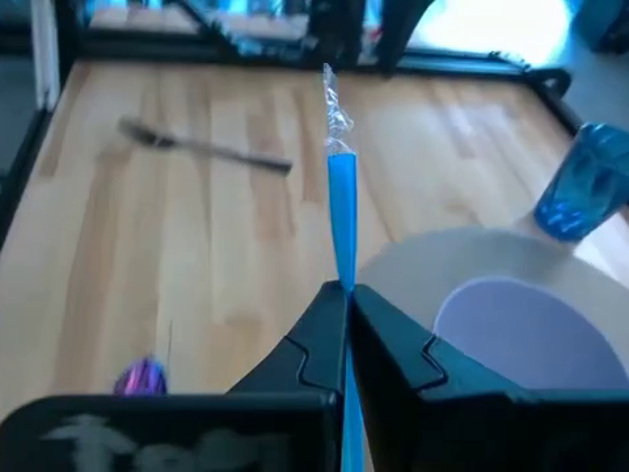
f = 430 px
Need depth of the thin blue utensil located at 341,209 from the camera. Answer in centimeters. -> 10.1 centimeters from the camera.
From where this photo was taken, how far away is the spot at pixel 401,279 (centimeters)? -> That's 43.0 centimeters.
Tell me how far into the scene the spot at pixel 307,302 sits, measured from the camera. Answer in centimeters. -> 39.8 centimeters.
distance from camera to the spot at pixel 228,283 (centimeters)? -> It's roughly 39.9 centimeters from the lens.
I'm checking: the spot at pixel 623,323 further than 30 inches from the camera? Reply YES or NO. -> NO
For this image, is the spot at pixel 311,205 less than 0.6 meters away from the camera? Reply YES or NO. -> YES
